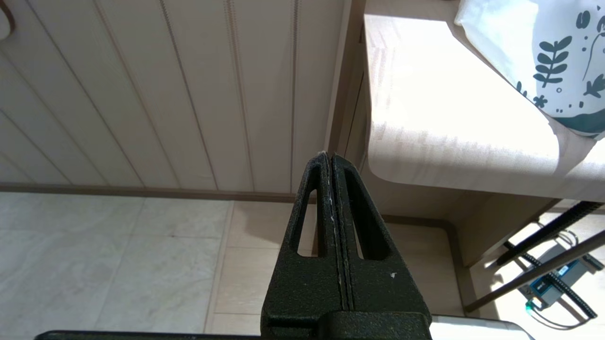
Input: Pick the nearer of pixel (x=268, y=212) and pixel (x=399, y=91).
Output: Pixel (x=399, y=91).
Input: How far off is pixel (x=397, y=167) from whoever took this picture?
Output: About 291 millimeters.
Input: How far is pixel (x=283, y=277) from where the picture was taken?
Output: About 76 millimeters.
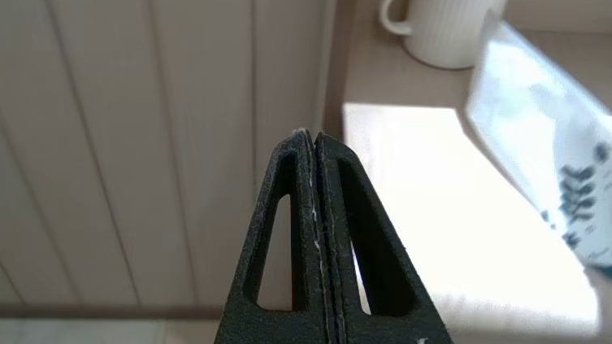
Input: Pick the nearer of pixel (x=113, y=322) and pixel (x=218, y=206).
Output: Pixel (x=218, y=206).
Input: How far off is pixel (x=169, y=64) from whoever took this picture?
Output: About 656 millimeters.
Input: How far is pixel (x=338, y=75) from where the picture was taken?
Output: About 477 millimeters.
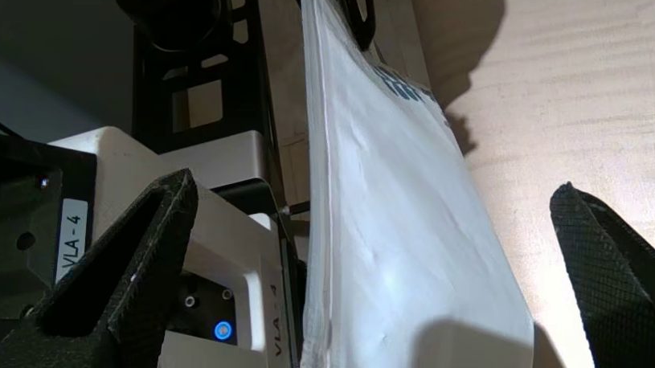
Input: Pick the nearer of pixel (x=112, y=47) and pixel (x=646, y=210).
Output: Pixel (x=646, y=210).
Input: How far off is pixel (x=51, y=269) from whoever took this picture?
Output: About 215 millimeters.
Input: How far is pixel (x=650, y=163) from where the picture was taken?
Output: About 288 millimeters.
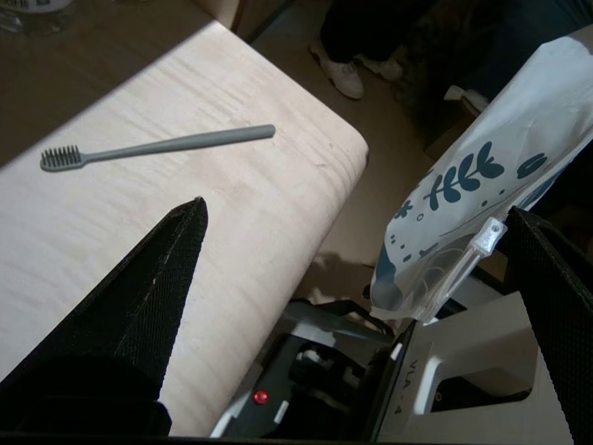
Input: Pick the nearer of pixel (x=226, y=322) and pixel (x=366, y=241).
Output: Pixel (x=226, y=322).
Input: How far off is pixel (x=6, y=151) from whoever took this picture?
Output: About 277 millimeters.
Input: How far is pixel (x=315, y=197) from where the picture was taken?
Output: About 359 millimeters.
